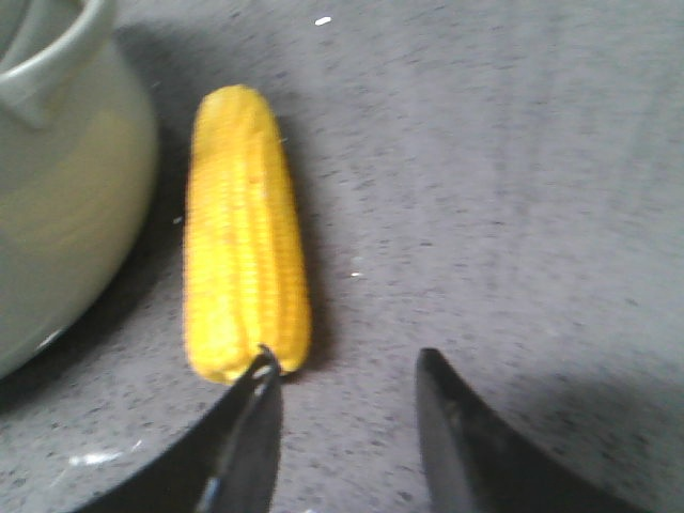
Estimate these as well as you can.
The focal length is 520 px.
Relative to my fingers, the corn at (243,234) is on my left.
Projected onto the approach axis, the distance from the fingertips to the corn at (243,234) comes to 11cm.
